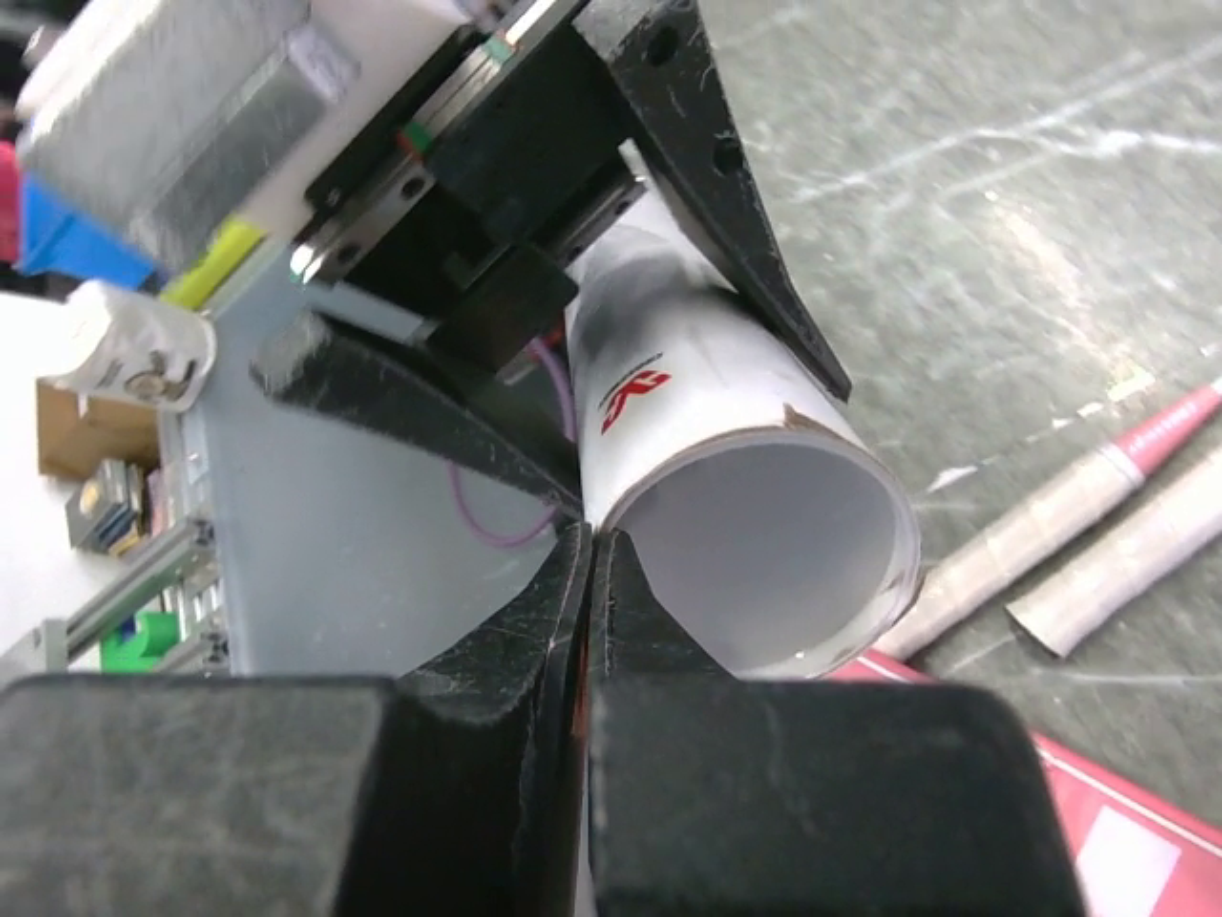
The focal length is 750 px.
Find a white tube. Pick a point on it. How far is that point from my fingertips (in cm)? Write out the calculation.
Where the fingertips would meet: at (598, 547), depth: about 14.9 cm
White tube: at (1177, 524), depth: about 30.8 cm
Ahead = object depth - fingertip depth = 30.8 - 14.9 = 15.9 cm
Right of the fingertips: about 23.5 cm
Down from the fingertips: about 1.1 cm
Distance = sqrt(ahead^2 + right^2 + down^2) = sqrt(15.9^2 + 23.5^2 + 1.1^2) = 28.4 cm
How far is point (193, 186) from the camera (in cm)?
10.1
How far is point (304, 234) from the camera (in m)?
0.158
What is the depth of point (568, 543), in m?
0.135
